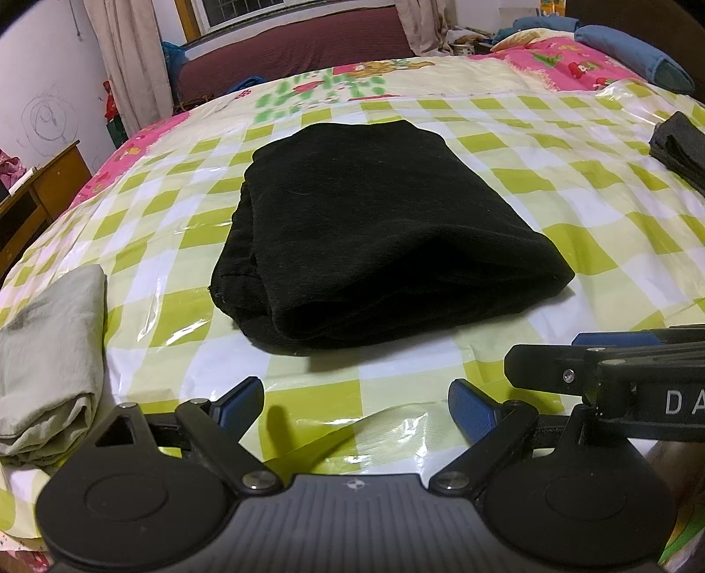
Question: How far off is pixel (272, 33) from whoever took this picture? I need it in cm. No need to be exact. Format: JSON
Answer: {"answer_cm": 146}

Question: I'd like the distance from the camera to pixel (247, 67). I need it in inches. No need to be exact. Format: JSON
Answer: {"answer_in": 61}

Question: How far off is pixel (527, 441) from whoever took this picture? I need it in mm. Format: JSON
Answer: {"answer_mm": 76}

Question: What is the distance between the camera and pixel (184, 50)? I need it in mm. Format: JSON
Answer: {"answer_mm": 1481}

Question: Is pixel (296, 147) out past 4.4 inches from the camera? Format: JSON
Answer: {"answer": true}

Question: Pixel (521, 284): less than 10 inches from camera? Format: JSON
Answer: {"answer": true}

